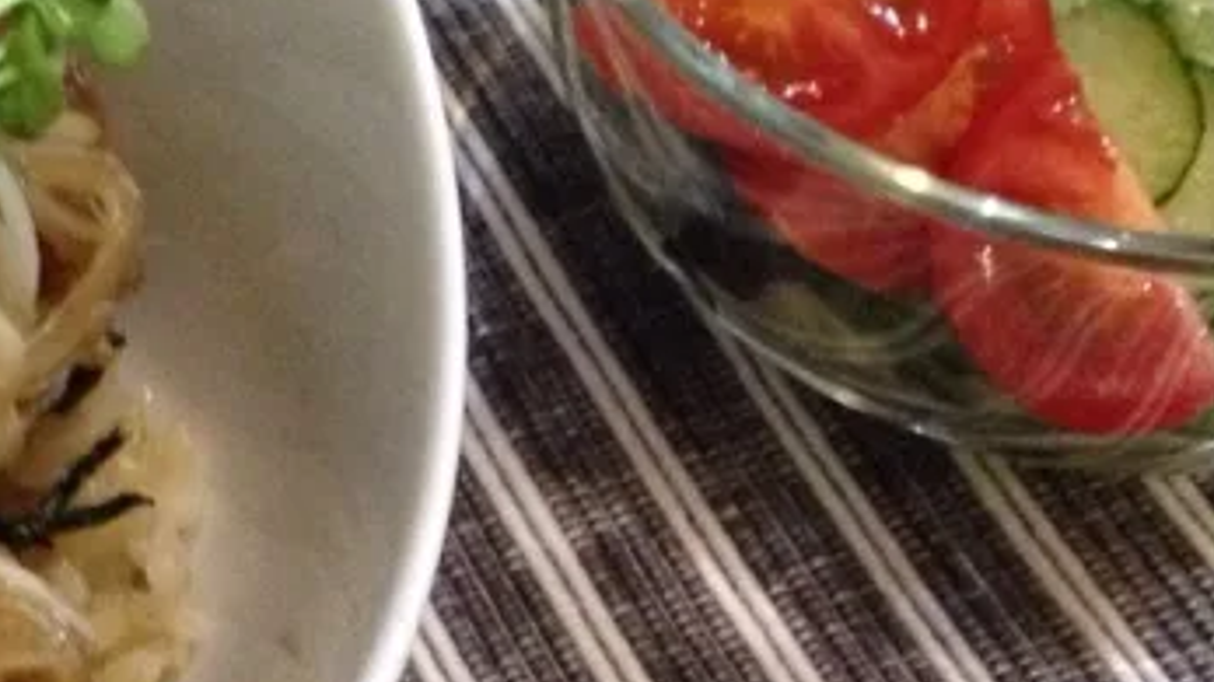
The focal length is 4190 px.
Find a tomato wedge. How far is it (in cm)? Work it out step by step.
Location: (1068, 295)
Endpoints: (995, 96), (1138, 435)
Size in the image = √((1138 - 995)² + (435 - 96)²) = 368 px
Real size ≈ 4.2 cm
Depth = focal length · real size / size in the image = 4190 · 4.2 / 368 = 47.8 cm
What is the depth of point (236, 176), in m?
0.484
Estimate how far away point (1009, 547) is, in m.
0.500
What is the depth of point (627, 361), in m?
0.521
